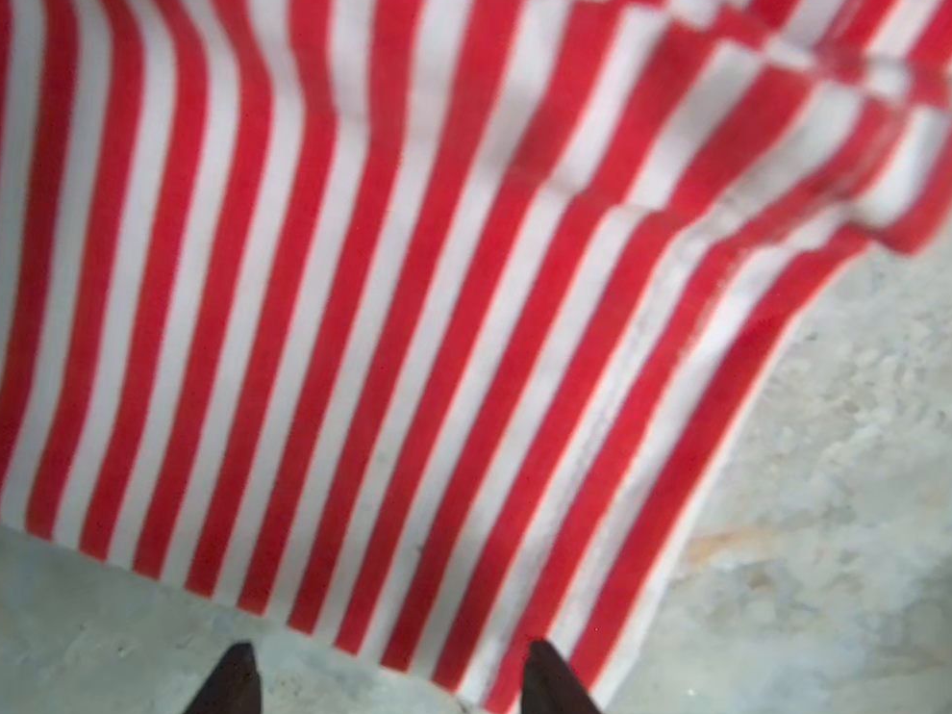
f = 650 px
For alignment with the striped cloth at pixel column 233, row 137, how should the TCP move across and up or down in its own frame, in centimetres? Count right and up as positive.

-2.2, 6.6

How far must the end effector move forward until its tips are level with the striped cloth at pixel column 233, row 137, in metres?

0.031

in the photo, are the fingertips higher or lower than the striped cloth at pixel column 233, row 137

lower

